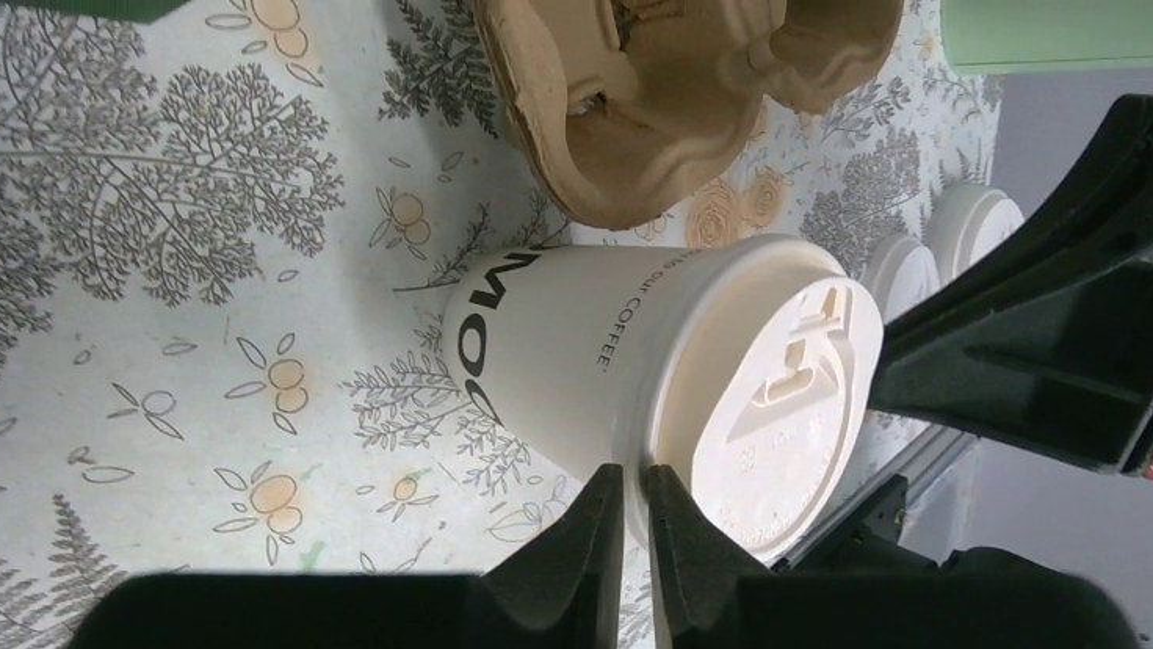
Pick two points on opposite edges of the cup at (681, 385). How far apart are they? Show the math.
Actual size ≈ 13.4 cm
Edge pixels: (443, 352), (864, 411)
Apparent size = sqrt((864 - 443)^2 + (411 - 352)^2) = 425 px
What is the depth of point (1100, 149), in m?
0.201
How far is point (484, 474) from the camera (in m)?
0.256
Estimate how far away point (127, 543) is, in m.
0.176
